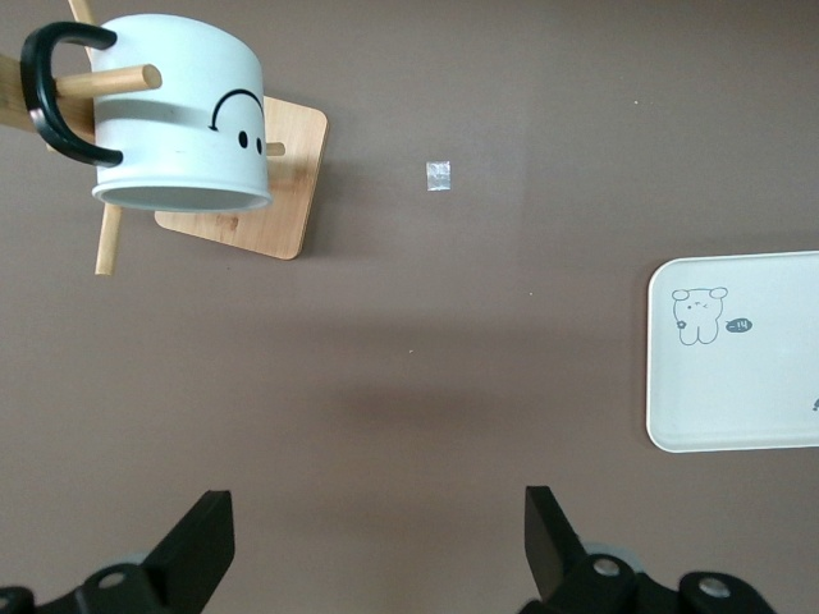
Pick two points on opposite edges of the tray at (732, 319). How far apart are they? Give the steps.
Real size ~ 21.9 cm
Edges: (732, 256), (732, 449)
Size in pixels = 449 - 256 = 193 px
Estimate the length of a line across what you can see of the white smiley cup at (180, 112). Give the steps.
Real size ~ 11.0 cm
Edges: (35, 123), (263, 107)
Size in pixels = sqrt((263 - 35)**2 + (123 - 107)**2) = 229 px
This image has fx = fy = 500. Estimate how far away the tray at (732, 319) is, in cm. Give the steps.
Depth = focal length * real size / size in pixels = 500 * 21.9 / 193 = 56.7 cm
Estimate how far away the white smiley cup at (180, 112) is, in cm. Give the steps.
Depth = focal length * real size / size in pixels = 500 * 11.0 / 229 = 24.0 cm
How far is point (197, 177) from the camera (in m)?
0.249
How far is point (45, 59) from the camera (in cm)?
21.5
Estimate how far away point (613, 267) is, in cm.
53.6
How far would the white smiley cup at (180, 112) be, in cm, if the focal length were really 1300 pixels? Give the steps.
Depth = focal length * real size / size in pixels = 1300 * 11.0 / 229 = 62.4 cm
